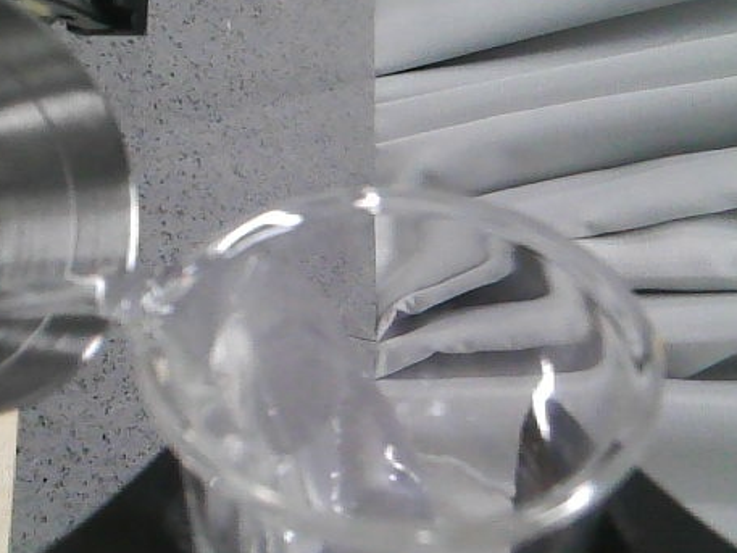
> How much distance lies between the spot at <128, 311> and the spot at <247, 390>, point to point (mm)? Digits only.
19
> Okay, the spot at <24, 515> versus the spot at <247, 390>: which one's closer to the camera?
spot at <247, 390>
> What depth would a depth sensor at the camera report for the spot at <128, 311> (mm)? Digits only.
92
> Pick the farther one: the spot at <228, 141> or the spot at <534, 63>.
spot at <534, 63>
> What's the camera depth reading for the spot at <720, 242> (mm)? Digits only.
462
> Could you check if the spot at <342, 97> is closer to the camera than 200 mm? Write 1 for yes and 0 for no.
0
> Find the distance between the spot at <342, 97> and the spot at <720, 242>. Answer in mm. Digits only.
261
